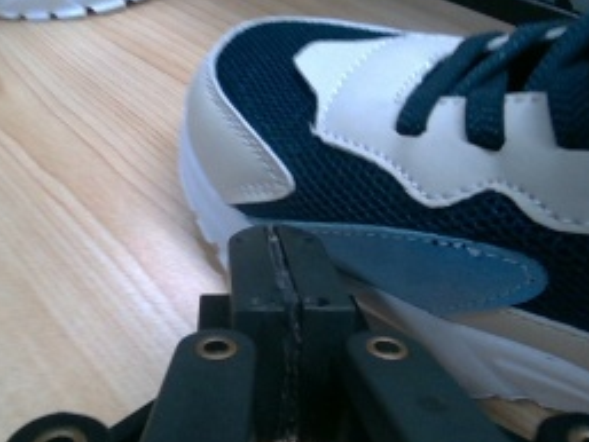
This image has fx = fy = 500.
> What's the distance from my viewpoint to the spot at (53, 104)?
About 19.2 cm from the camera.
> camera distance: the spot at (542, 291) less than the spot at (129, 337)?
Yes.
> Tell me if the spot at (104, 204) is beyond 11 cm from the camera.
Yes.
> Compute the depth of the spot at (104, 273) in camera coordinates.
14.4 cm.
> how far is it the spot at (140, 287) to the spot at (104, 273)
roughly 1.3 cm
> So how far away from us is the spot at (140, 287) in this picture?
Close to 14.2 cm.
